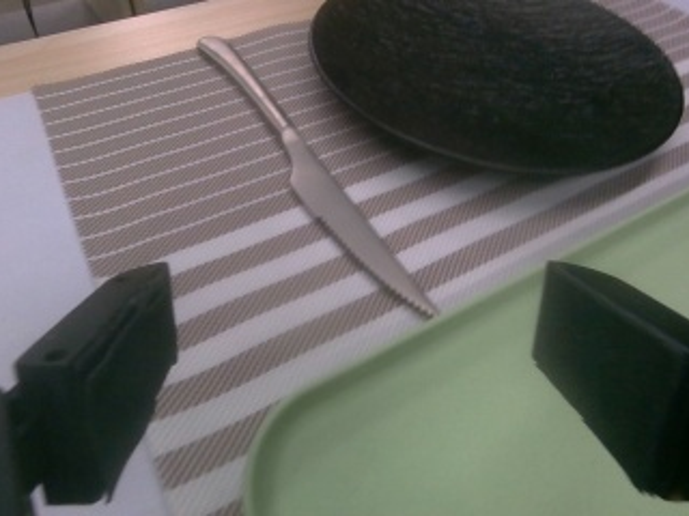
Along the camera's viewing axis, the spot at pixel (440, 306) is nineteen centimetres out.
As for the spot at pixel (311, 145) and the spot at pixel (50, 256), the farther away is the spot at pixel (311, 145).
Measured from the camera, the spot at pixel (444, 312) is eighteen centimetres away.
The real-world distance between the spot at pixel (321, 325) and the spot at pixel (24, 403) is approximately thirteen centimetres.
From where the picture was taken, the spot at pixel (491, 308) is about nineteen centimetres away.
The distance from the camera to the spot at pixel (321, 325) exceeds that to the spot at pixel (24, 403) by thirteen centimetres.
